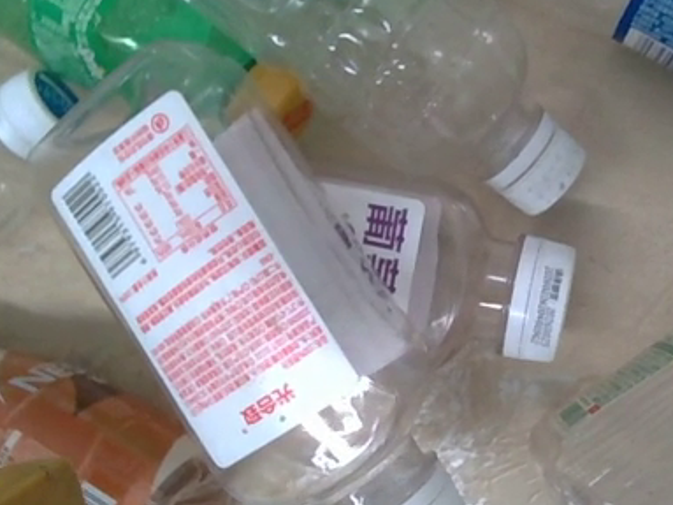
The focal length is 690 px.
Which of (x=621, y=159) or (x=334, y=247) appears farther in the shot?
(x=621, y=159)

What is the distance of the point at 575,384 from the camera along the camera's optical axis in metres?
0.242

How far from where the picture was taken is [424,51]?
0.662 ft

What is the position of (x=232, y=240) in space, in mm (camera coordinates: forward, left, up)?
(186, 27, 3)

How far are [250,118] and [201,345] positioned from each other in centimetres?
6.4

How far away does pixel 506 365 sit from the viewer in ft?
0.820

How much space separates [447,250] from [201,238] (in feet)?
0.250

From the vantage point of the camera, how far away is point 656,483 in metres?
0.176

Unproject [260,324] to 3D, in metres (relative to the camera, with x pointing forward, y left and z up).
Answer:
(0.185, 0.019, -0.019)

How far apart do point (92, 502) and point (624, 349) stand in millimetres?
184

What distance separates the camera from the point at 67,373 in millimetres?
268

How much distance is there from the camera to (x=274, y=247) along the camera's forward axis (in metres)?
0.184

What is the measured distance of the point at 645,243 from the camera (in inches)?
9.30

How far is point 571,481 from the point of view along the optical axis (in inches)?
7.13

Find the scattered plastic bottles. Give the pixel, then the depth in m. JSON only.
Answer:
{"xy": [267, 301], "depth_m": 0.184}

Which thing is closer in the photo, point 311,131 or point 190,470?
point 190,470

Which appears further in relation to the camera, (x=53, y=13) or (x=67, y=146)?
(x=53, y=13)

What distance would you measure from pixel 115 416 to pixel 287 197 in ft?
0.367
